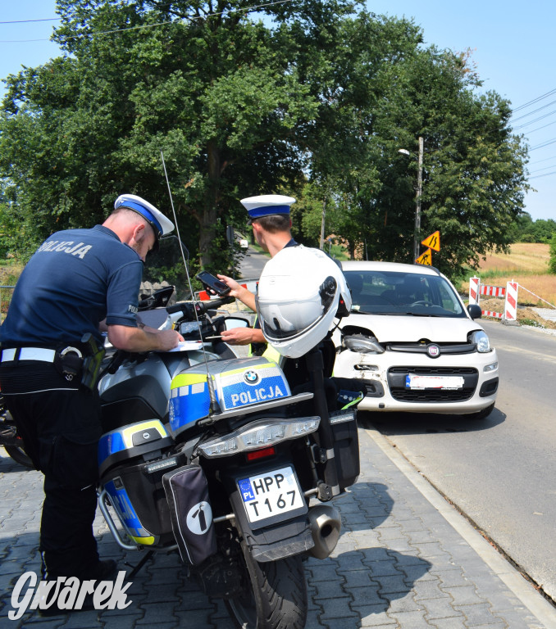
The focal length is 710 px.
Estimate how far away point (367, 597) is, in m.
3.486
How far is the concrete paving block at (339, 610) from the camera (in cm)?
334.8
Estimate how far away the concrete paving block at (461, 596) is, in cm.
347.1
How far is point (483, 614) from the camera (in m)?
3.273
